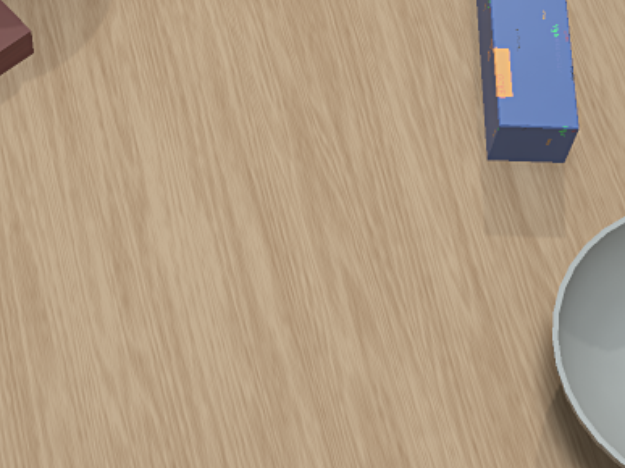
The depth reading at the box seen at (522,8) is 94.8 centimetres.
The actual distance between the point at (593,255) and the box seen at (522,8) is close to 16.3 centimetres.
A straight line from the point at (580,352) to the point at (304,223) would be 16.9 centimetres long.
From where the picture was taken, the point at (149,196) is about 91.2 centimetres away.
